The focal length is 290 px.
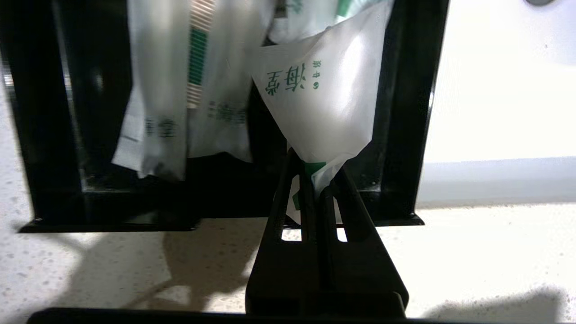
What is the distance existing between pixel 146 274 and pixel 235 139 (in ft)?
0.407

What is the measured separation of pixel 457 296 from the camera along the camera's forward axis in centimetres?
24.9

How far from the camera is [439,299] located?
24.7cm

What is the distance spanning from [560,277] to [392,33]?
0.868 ft

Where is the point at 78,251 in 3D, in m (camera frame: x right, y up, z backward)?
(-0.145, -0.059, -0.200)

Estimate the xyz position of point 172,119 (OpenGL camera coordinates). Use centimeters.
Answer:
(-6.2, 2.4, -15.7)

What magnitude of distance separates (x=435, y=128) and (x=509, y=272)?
0.164 m

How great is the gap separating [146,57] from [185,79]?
0.022 m

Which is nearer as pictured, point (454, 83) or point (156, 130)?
point (156, 130)

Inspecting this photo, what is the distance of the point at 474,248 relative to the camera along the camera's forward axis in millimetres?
242

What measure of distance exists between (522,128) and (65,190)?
463 millimetres

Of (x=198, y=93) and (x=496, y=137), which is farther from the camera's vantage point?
(x=496, y=137)

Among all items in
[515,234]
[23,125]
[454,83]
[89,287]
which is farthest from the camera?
[454,83]

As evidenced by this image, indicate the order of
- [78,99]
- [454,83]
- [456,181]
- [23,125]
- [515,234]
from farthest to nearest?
[454,83], [456,181], [515,234], [78,99], [23,125]

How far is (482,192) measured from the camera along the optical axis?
0.865ft

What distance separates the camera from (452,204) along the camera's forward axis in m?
0.234

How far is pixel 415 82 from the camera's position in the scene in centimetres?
18.1

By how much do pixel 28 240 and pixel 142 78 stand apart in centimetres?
14.2

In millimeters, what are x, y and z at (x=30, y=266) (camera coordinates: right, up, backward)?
(-176, -69, -199)

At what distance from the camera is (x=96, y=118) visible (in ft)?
0.563

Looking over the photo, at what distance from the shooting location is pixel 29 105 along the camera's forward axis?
141mm

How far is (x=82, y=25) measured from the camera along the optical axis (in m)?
0.160
